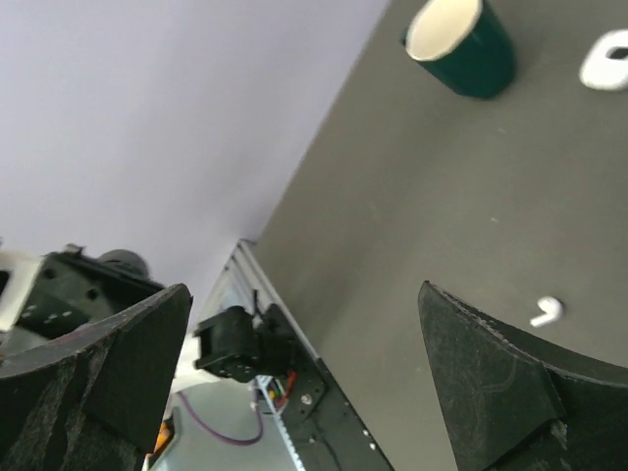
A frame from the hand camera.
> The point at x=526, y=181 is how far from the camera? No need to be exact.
about 16 in
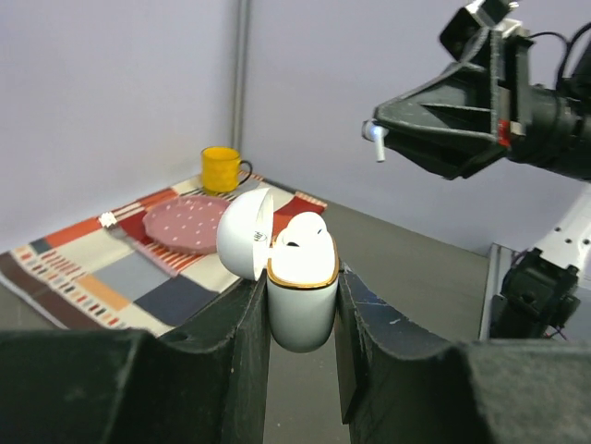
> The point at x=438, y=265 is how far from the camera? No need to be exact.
about 28 in
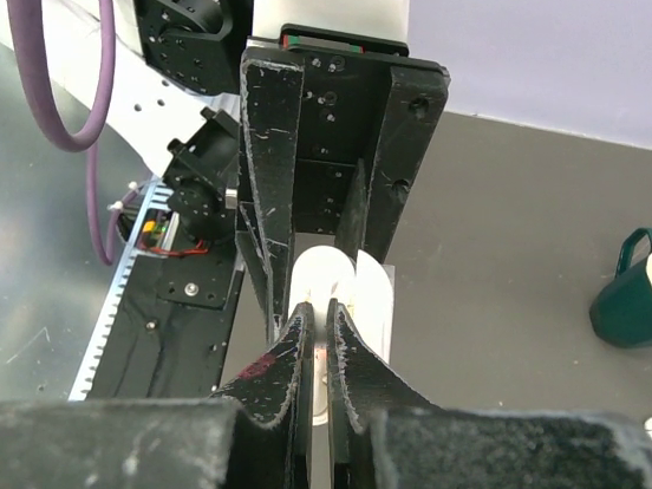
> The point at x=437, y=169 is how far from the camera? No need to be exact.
about 24 in
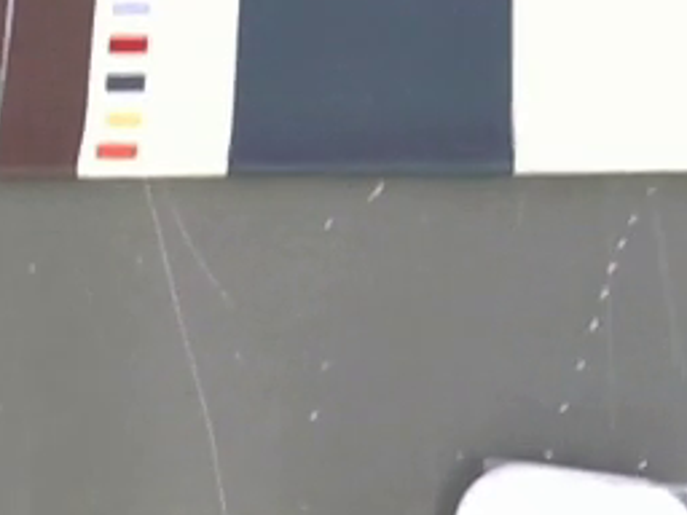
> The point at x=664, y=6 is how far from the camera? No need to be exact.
about 15 in
